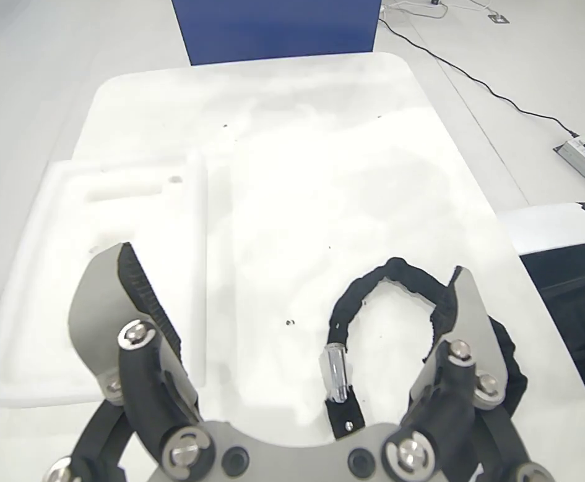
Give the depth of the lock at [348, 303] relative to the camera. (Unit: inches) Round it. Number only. 12
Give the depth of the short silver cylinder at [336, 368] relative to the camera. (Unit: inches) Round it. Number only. 10
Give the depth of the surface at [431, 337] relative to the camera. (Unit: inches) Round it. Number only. 12
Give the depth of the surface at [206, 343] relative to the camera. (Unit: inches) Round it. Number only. 12
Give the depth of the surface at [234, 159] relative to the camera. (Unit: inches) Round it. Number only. 18
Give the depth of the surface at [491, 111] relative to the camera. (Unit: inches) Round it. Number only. 57
